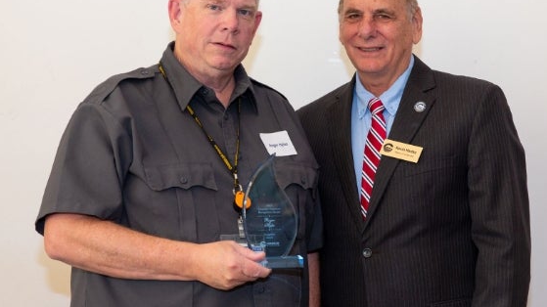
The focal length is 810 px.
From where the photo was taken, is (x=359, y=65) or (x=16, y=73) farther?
(x=16, y=73)

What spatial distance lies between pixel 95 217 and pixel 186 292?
1.01 ft

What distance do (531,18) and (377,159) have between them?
3.25 feet

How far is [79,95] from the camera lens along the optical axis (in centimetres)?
335

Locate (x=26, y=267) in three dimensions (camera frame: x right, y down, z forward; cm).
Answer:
(-100, 46, 335)

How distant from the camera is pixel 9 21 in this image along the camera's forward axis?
332 cm

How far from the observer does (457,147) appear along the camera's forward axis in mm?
2477

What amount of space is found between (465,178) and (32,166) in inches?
70.2

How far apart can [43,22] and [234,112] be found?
126cm

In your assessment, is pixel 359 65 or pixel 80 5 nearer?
pixel 359 65

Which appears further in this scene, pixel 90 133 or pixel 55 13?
pixel 55 13

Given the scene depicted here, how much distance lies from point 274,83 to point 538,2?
1.09 metres

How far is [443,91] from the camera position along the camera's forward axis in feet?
8.44

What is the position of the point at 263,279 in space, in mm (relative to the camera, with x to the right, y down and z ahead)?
(-27, 349, 2266)

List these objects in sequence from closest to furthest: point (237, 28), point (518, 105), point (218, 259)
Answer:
point (218, 259) → point (237, 28) → point (518, 105)

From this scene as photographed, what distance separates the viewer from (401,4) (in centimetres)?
268

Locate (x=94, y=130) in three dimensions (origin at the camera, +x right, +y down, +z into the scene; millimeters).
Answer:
(-473, -61, 2169)

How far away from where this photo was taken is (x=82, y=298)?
2.25 m

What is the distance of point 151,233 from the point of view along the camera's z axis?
2.19 m

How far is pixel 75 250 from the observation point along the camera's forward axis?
2.10 metres

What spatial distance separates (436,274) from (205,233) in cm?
75

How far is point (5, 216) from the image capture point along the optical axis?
3338 mm

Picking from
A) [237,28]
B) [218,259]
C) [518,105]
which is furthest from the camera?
[518,105]
